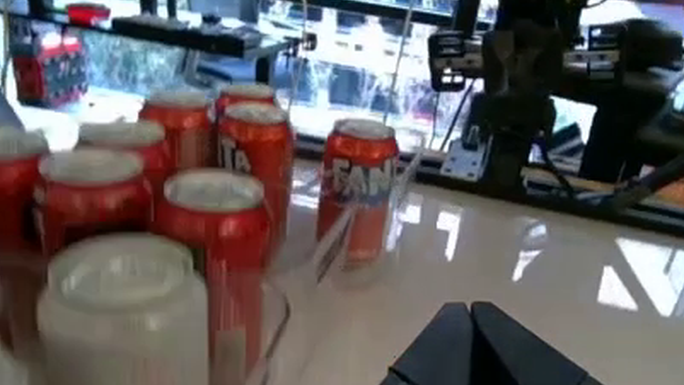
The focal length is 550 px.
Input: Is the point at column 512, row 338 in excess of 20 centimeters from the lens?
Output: No
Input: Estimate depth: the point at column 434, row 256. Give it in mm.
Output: 576
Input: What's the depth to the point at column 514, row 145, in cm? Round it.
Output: 72
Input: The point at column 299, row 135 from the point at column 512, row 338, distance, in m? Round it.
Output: 0.76
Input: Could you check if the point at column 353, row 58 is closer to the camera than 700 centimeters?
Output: Yes
